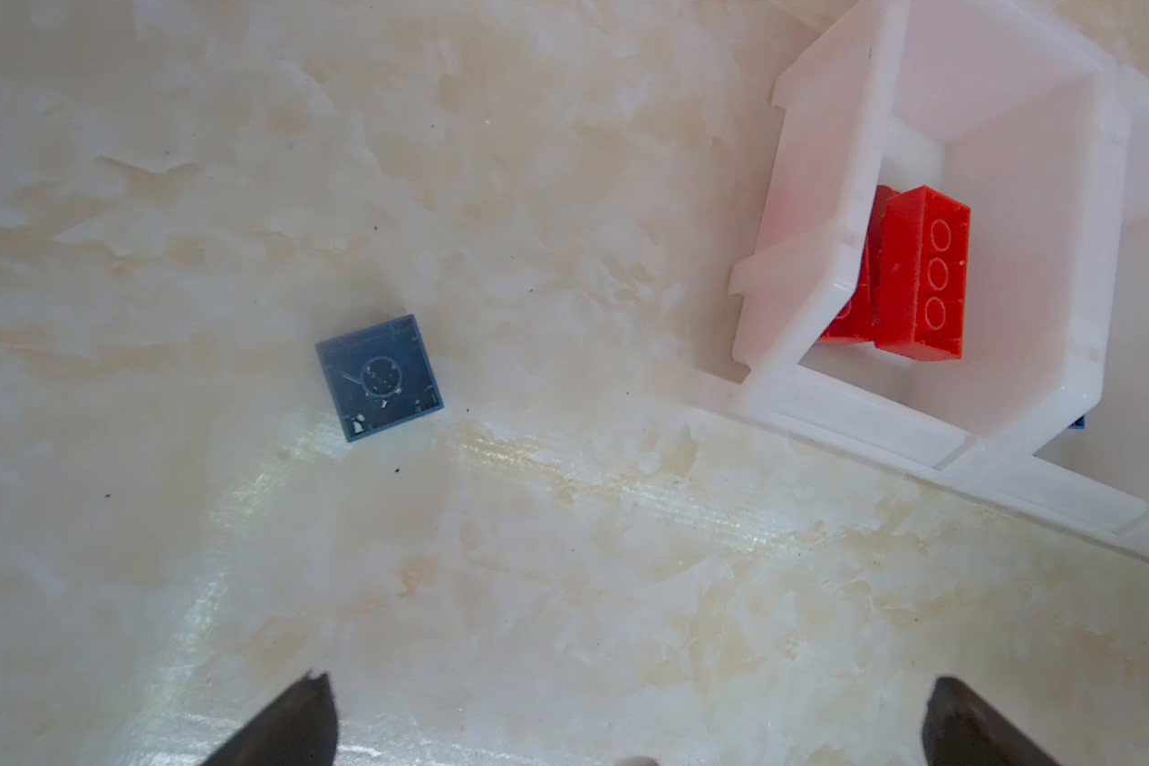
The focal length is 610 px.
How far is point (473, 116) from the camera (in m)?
0.243
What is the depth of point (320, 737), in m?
0.091
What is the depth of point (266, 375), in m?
0.211
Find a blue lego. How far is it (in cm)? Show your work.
Position in the image: (371, 361)
Edges: (363, 329), (396, 423)
Apparent size = sqrt((396 - 363)^2 + (423 - 329)^2) = 100 px
Real size ≈ 3.1 cm
Depth = focal length * real size / apparent size = 610 * 3.1 / 100 = 18.9 cm
